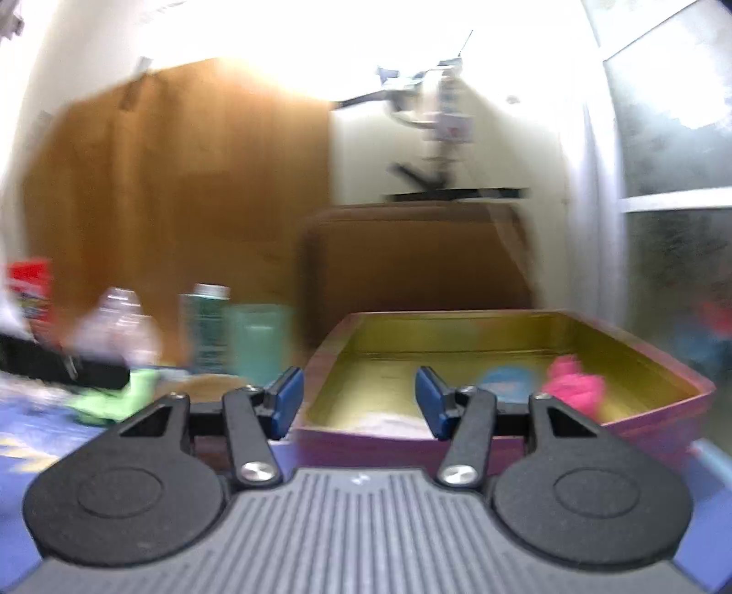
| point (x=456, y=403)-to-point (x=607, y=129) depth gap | 0.307 m |
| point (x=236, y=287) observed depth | 0.517 m |
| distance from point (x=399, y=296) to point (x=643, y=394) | 0.343 m |
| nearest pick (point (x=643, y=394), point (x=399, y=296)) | point (x=643, y=394) |
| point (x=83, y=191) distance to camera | 0.483 m |
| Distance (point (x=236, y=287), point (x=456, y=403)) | 0.481 m |
